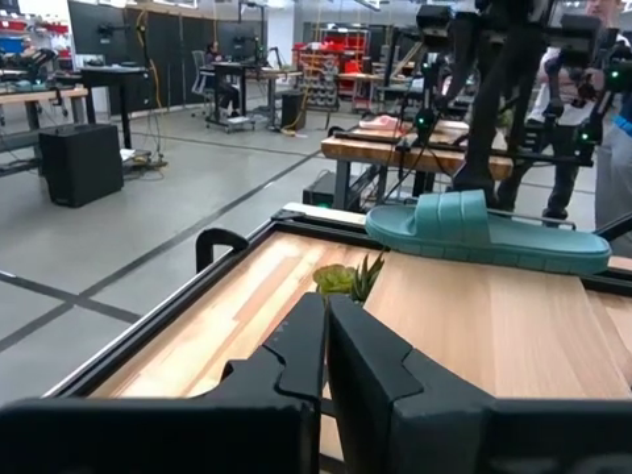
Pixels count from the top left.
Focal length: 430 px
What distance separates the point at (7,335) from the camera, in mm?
1905
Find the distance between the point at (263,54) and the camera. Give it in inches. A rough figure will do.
223
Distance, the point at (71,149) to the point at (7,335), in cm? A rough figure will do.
180
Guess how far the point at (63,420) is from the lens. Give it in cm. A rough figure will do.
3
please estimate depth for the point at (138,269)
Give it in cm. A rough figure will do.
256
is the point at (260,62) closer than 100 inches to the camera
Nope.
